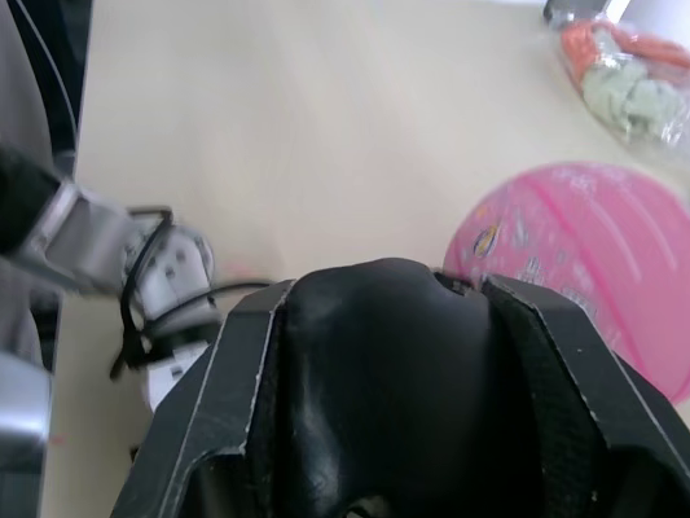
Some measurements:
the point at <172, 271> z distance from camera (centimeters): 32
the point at <330, 431> z distance from camera (centimeters): 7
the point at <443, 400> z distance from camera (centimeters): 7
the point at <73, 361> z distance from camera (centimeters): 36
